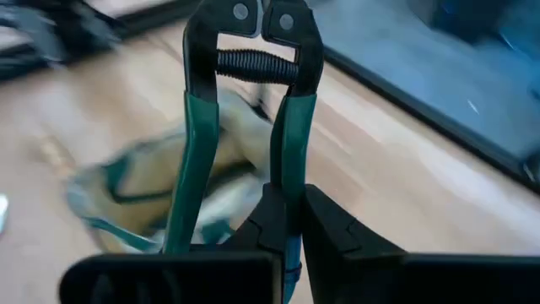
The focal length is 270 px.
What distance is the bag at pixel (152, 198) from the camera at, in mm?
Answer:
338 mm
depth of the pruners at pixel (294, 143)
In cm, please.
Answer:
10.1 cm
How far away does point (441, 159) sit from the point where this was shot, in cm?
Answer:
44.6 cm
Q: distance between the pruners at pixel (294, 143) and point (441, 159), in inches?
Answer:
17.4 in
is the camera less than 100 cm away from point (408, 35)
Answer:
No
